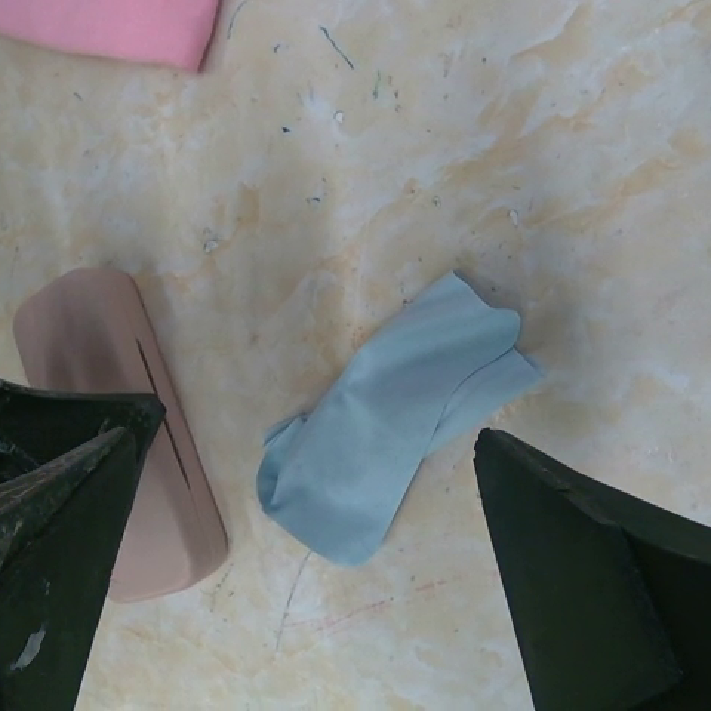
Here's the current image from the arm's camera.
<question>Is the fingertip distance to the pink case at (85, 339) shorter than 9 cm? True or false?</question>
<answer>false</answer>
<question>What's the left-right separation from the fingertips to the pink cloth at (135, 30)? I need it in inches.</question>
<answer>left: 3.2 in</answer>
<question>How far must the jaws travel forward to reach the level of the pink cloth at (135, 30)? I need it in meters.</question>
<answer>around 0.204 m</answer>
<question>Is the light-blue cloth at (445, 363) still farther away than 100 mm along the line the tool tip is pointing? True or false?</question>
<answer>false</answer>
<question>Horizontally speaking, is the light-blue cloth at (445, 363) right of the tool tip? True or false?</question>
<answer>true</answer>
